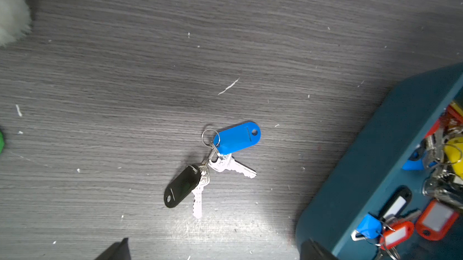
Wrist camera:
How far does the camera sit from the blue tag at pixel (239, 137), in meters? 0.184 m.
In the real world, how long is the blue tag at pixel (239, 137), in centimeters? 4.5 cm.
